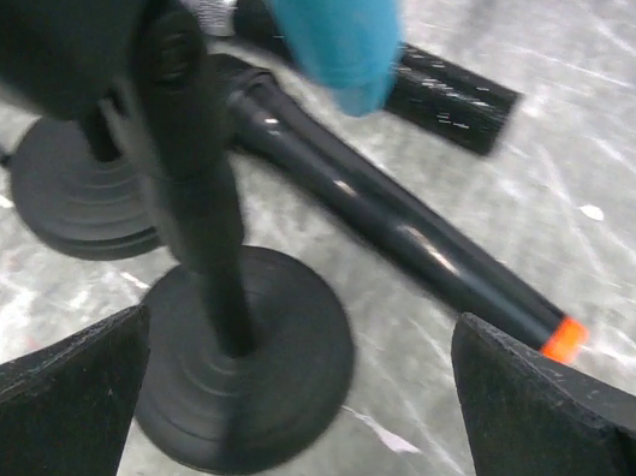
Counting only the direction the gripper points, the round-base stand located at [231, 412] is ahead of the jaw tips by 1 centimeter.
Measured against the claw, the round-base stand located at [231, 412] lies left.
